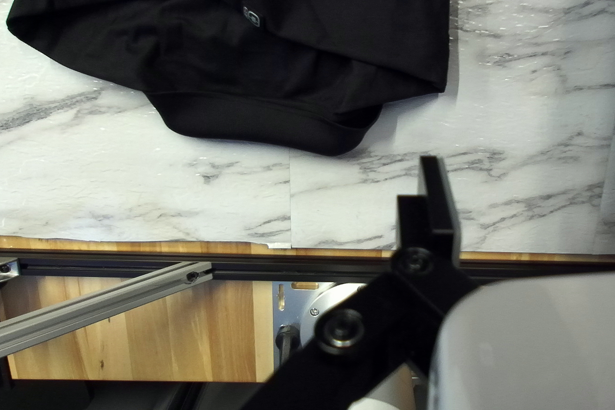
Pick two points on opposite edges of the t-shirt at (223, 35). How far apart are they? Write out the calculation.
Physical size ≈ 36.1 cm
Opposite edges: (15, 35), (449, 35)
Size in the image = 449 - 15 = 434 px
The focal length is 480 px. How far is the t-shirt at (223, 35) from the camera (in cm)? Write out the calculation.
Depth = focal length * physical size / size in the image = 480 * 36.1 / 434 = 39.9 cm
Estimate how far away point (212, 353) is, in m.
0.52
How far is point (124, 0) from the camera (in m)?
0.41
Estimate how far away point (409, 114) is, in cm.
44.9
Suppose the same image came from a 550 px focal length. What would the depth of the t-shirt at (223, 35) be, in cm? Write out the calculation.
Depth = focal length * physical size / size in the image = 550 * 36.1 / 434 = 45.7 cm
